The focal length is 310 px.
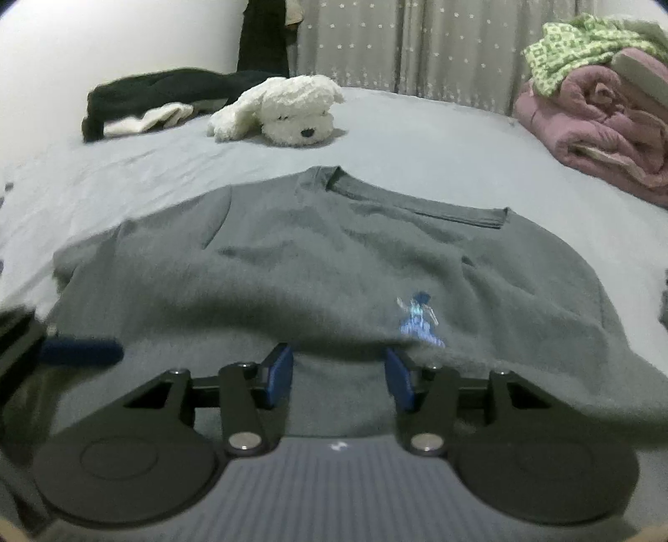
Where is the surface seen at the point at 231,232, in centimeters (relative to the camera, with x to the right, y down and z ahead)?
(-8.4, -3.5, 23.8)

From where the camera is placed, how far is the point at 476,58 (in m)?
1.52

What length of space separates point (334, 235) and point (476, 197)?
19.3 cm

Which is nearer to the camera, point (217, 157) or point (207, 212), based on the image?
point (207, 212)

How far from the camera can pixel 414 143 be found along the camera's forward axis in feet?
1.60

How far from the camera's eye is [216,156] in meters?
0.40

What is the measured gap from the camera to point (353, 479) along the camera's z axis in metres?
0.05

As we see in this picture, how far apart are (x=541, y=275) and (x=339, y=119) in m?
0.56

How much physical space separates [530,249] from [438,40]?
2092 mm

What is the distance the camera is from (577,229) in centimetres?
28.8

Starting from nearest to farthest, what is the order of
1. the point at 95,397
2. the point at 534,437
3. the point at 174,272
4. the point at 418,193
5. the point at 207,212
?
1. the point at 534,437
2. the point at 95,397
3. the point at 174,272
4. the point at 207,212
5. the point at 418,193

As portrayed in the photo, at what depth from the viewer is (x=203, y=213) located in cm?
25.5

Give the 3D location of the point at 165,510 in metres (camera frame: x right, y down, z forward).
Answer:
(-0.028, 0.039, 0.034)

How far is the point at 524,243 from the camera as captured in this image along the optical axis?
0.22m

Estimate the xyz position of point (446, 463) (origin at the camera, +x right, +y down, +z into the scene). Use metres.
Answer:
(0.021, 0.036, 0.049)

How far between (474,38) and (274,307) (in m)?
2.24

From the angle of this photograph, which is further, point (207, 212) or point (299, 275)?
point (207, 212)

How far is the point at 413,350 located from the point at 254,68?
2.42 m

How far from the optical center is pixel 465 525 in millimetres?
33

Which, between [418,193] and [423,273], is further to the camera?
[418,193]

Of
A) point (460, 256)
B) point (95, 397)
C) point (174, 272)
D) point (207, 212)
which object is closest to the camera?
point (95, 397)

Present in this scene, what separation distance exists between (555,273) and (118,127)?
0.91 metres

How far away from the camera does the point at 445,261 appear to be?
18.8 cm
